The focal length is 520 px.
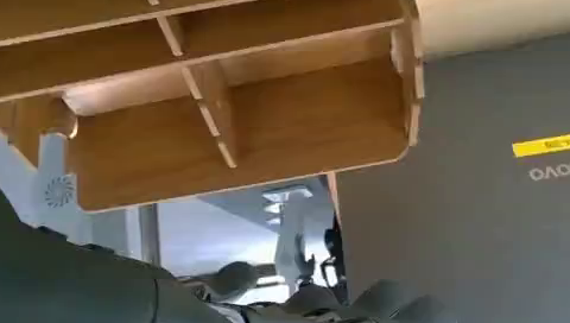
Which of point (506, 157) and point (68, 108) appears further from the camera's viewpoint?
point (506, 157)

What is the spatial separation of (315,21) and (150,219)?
199.1 cm

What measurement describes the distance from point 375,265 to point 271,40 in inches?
8.56

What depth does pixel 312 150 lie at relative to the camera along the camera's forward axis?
28.8 centimetres

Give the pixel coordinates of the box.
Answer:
[214, 70]

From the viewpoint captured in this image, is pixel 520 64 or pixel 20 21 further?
pixel 520 64

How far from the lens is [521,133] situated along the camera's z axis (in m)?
0.406

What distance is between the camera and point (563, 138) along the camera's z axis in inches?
15.52

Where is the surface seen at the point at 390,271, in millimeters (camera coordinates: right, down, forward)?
(79, 82, 379)

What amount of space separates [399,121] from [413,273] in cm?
14.3

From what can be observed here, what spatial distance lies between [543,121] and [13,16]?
0.373m

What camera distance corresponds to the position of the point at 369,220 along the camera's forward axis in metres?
0.402

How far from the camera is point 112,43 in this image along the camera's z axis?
0.242 meters

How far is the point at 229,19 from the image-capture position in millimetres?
234

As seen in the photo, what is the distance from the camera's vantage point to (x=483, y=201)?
1.272 feet

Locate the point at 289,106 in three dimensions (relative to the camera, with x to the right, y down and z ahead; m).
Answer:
(0.003, -0.032, 0.299)

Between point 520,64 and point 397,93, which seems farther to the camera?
point 520,64

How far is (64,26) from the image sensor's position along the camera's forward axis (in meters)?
0.219
